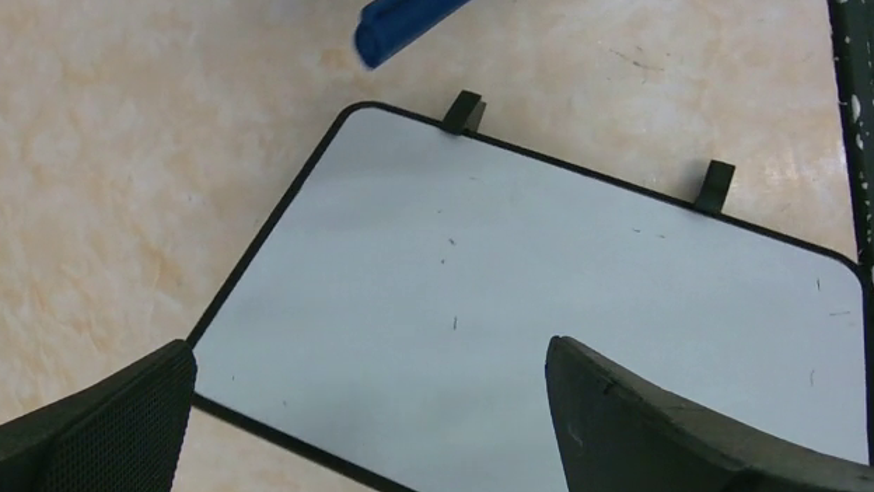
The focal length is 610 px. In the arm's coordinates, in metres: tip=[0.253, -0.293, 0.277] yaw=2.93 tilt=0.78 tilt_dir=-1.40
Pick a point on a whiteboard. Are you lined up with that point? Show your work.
Whiteboard: at (453, 250)
Going straight down, the gripper lands at: (483, 265)
Offset right in the picture ≈ -0.016 m
Offset up in the picture ≈ 0.007 m
Picture right, in the arm's axes = (cos(yaw), sin(yaw)) = (cos(2.93), sin(2.93)) = (-0.978, 0.210)
Picture up, in the arm's axes = (-sin(yaw), cos(yaw)) = (-0.210, -0.978)
Move = offset right * picture right + offset up * picture up = -0.016 * (-0.978, 0.210) + 0.007 * (-0.210, -0.978) = (0.014, -0.010) m
Target = tip + move = (0.253, -0.293) + (0.014, -0.010) = (0.267, -0.303) m
Length of the move = sqrt(0.014^2 + (-0.010)^2) = 0.017 m
Lined up (within 0.02 m)? 0.017 < 0.02, so yes
